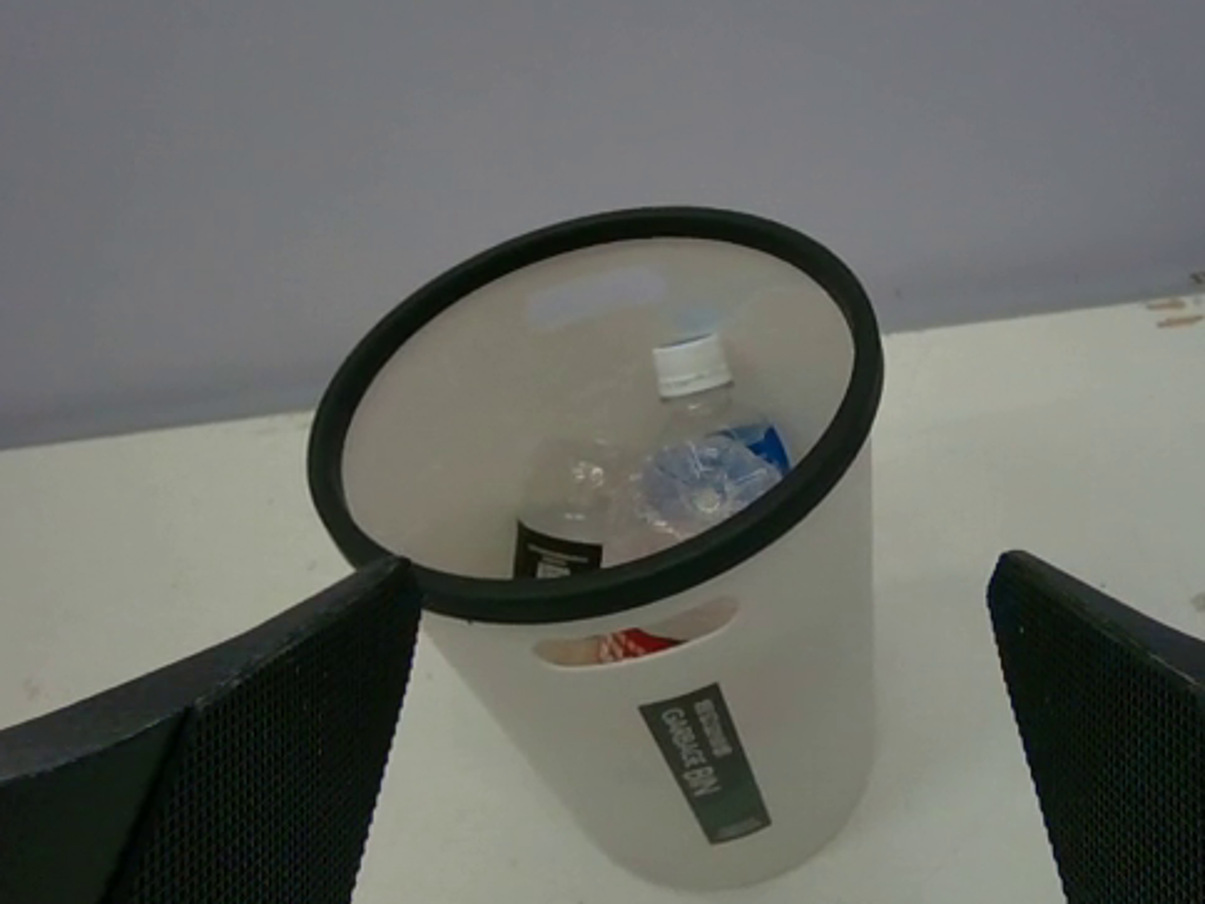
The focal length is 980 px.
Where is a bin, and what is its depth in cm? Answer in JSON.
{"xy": [529, 753], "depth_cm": 37.1}
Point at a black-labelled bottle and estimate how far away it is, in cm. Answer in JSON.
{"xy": [556, 531], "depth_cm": 41.5}
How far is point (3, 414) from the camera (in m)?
0.808
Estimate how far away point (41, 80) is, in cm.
60.9
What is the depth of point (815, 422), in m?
0.388
